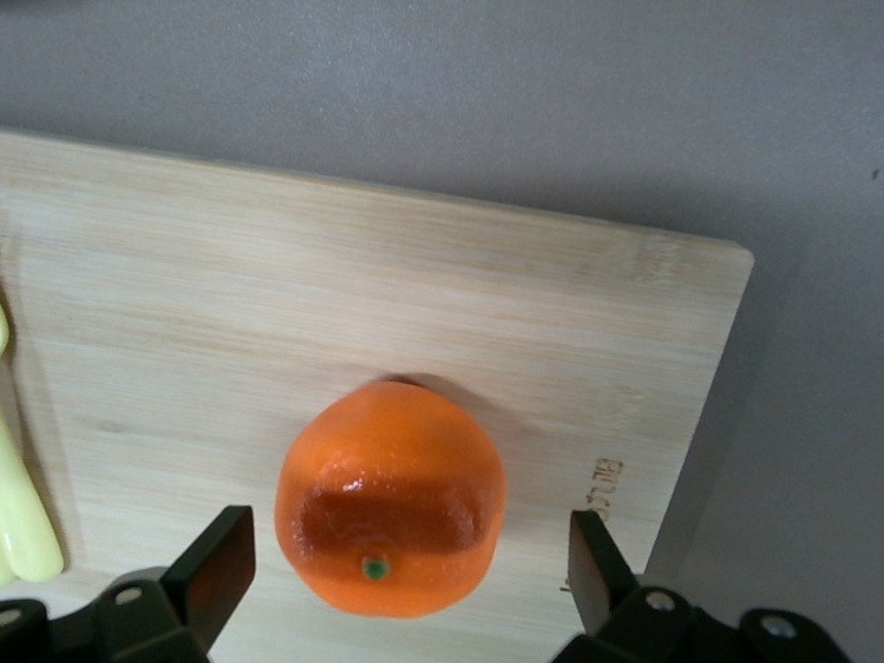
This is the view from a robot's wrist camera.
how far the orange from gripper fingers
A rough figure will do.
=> It measures 2 cm.
